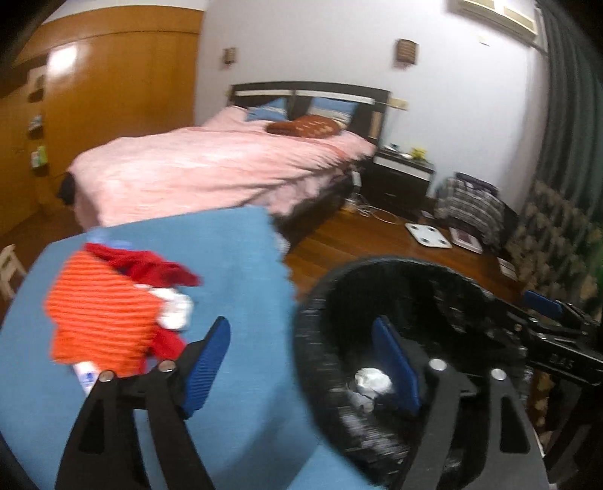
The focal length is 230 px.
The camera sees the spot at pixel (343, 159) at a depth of 1.32 m.
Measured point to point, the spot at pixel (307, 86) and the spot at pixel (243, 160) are 1.72 m apart.
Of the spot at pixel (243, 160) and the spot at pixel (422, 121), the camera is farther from the spot at pixel (422, 121).
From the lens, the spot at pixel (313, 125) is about 1.49 m away.
